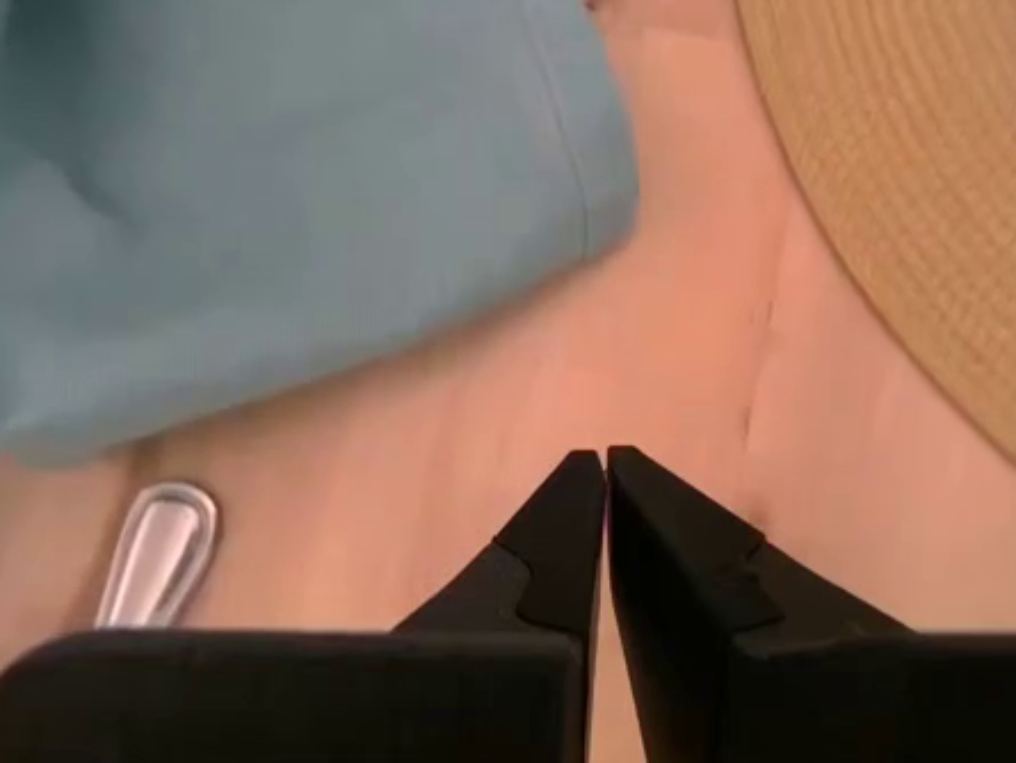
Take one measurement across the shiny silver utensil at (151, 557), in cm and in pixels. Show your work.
Physical size: about 2.0 cm
Opposite edges: (117, 546), (201, 574)
Size in the image = sqrt((201 - 117)^2 + (574 - 546)^2) = 89 px
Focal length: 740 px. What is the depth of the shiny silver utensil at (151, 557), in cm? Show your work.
Depth = focal length * physical size / size in the image = 740 * 2.0 / 89 = 16.6 cm
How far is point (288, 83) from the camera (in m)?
0.170
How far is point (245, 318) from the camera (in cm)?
15.2
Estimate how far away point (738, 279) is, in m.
0.172
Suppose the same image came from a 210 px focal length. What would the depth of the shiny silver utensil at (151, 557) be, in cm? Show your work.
Depth = focal length * physical size / size in the image = 210 * 2.0 / 89 = 4.7 cm
